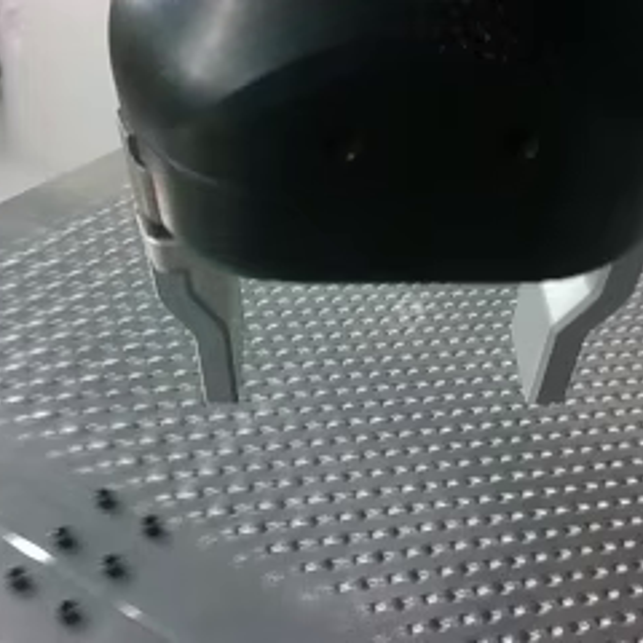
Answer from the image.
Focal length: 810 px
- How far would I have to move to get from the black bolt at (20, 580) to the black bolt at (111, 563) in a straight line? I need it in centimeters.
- roughly 4.2 centimetres
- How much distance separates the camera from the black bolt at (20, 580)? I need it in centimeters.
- roughly 38.3 centimetres
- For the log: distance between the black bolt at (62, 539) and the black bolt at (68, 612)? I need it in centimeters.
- roughly 3.9 centimetres
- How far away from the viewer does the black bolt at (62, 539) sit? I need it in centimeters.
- roughly 40.1 centimetres
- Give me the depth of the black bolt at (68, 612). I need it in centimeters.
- roughly 37.5 centimetres
